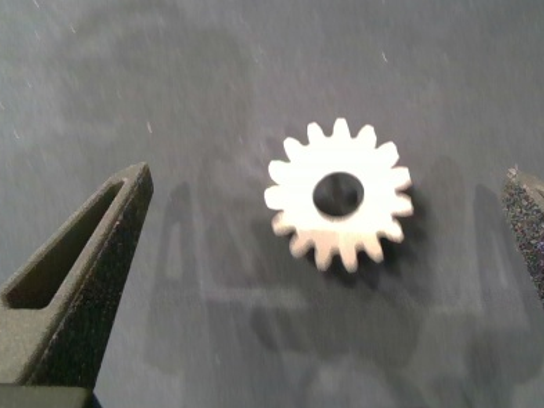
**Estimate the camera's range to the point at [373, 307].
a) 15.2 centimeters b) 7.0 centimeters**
a

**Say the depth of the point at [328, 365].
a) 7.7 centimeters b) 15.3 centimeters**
b

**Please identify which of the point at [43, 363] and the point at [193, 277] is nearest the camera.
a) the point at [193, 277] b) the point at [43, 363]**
b

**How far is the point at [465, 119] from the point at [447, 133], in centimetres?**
0.8 centimeters

